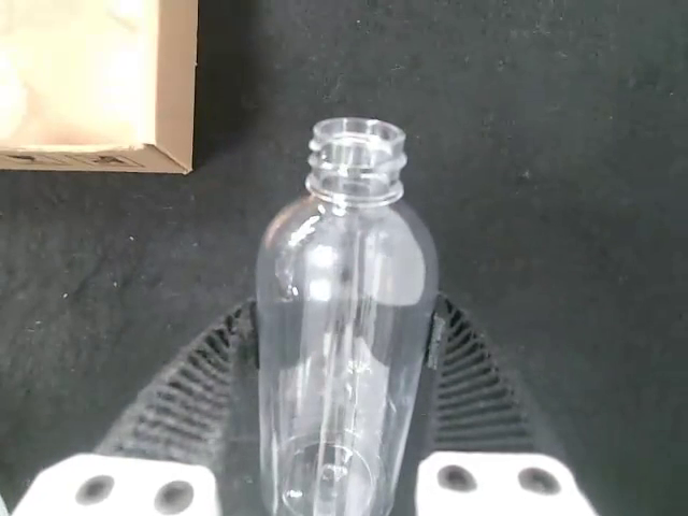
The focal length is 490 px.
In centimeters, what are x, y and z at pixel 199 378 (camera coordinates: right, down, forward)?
(-2.9, 2.6, 10.1)

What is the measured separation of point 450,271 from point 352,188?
11.9 centimetres

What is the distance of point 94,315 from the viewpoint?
8.83 inches

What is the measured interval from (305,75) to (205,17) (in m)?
0.054

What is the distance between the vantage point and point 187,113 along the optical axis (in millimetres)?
216

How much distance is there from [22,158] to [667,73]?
0.926 ft

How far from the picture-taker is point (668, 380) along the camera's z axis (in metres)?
0.223

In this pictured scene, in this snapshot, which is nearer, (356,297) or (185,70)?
(356,297)

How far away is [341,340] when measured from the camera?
12.1 cm

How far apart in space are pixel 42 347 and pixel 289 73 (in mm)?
169

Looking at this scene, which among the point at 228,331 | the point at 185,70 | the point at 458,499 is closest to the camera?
the point at 458,499

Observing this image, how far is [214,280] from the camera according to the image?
0.224 metres

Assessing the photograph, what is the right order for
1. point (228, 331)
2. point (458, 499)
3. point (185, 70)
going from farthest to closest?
point (185, 70), point (228, 331), point (458, 499)

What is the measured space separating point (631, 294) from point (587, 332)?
27 millimetres

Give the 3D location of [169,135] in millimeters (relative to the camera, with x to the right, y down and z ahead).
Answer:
(-66, -46, 193)

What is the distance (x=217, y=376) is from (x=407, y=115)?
16.2 cm

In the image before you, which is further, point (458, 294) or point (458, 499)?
point (458, 294)

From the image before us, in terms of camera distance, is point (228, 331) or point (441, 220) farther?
point (441, 220)

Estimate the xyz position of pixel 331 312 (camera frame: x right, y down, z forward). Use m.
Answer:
(-0.002, 0.015, 0.119)

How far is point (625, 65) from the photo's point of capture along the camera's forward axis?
8.90 inches

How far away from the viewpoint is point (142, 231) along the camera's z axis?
225 millimetres

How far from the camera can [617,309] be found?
0.223 metres

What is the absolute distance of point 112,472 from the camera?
7.7cm
